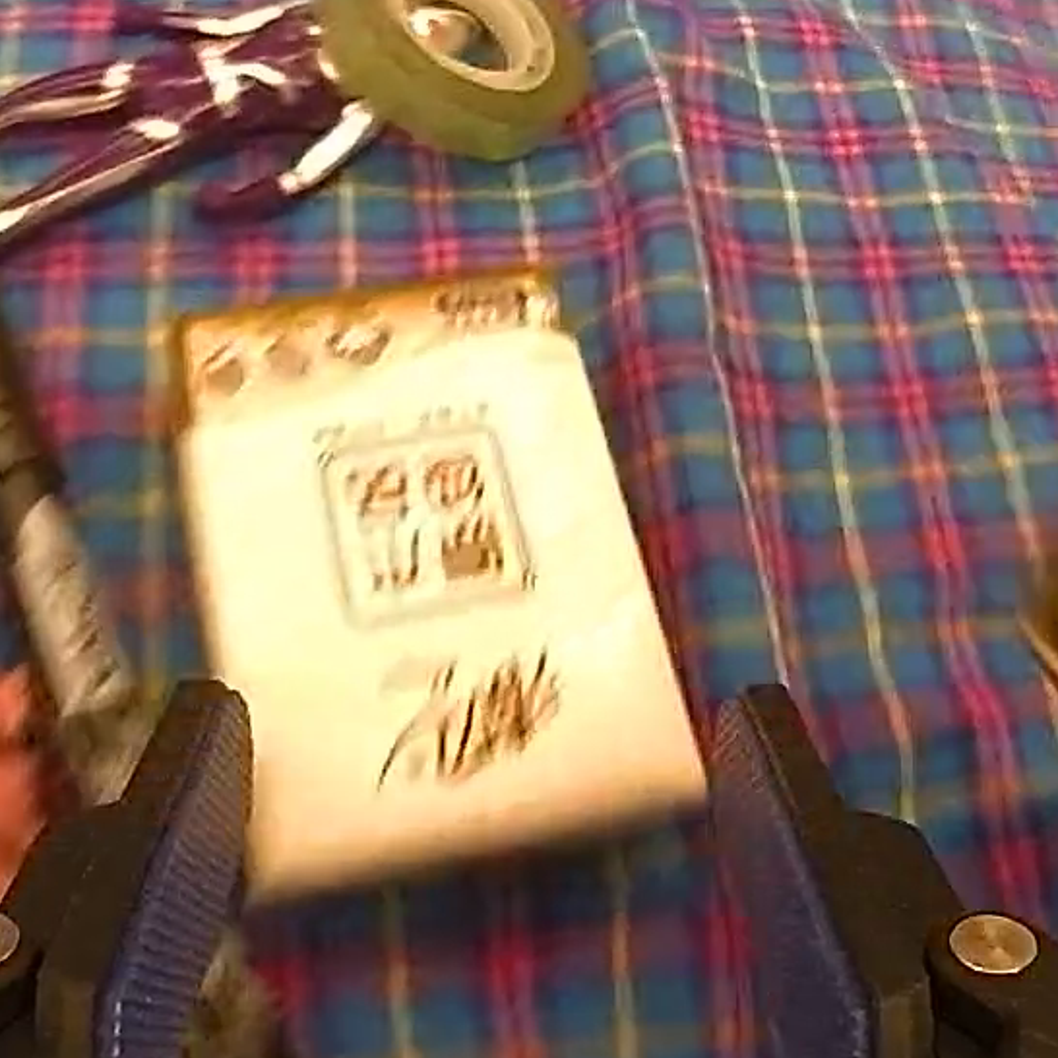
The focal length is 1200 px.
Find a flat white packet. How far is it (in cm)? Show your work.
Pixel: (438, 601)
Opposite edges: (372, 294), (483, 859)
Size in pixels = √((483 - 372)² + (859 - 294)²) = 576 px
Actual size ≈ 7.0 cm
Depth = focal length · actual size / size in pixels = 1200 · 7.0 / 576 = 14.6 cm
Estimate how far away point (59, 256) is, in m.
0.178
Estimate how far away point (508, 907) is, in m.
0.144
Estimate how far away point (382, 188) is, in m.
0.193
